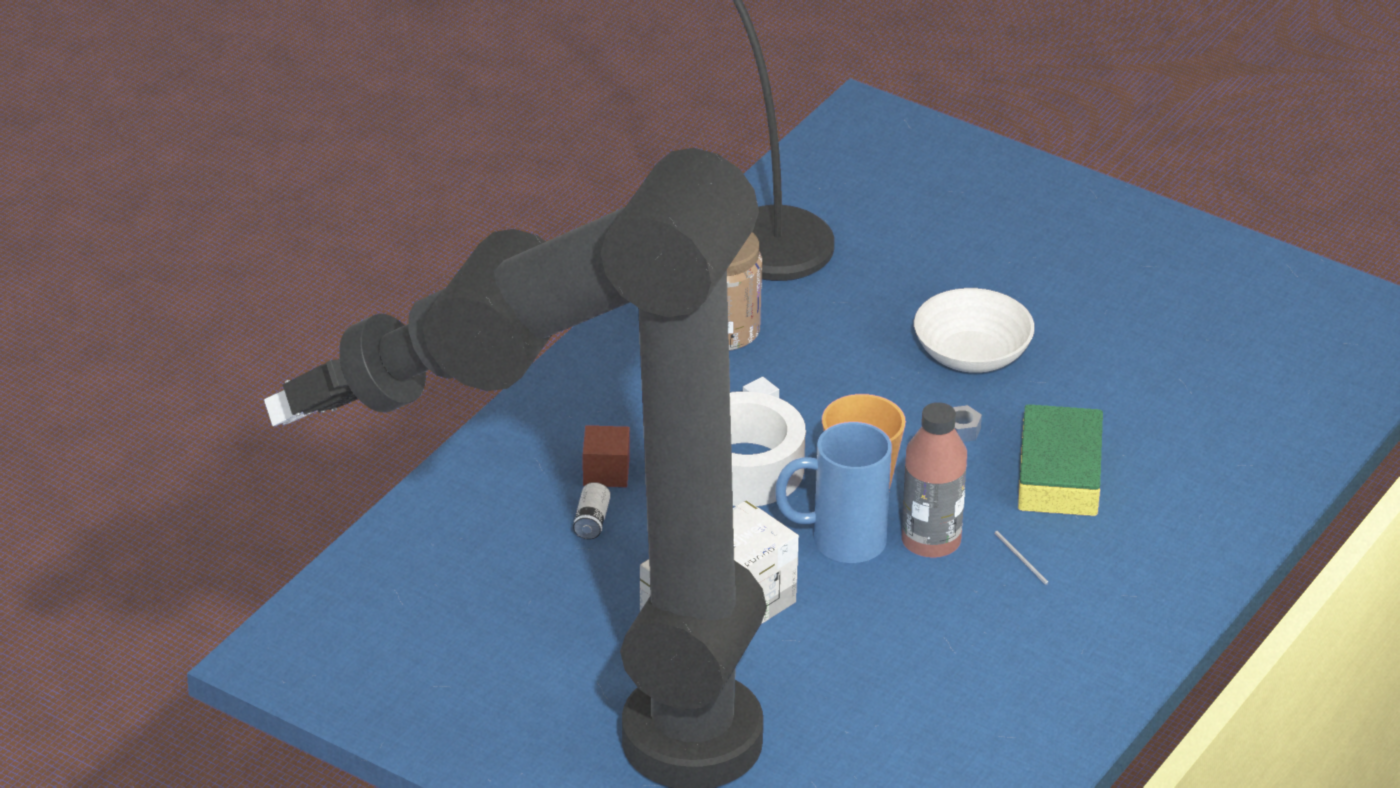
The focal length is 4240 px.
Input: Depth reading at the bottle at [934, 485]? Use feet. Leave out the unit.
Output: 12.4
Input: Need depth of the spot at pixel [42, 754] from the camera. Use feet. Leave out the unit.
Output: 15.7
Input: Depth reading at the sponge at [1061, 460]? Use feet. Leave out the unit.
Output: 12.8
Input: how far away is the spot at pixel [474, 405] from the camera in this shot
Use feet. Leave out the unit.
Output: 17.4
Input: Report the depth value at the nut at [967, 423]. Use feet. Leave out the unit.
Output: 13.1
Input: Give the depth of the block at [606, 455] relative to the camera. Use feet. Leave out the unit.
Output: 12.7
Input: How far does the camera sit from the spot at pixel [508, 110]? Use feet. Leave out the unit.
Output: 19.0
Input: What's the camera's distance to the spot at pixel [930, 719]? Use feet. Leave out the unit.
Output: 12.1
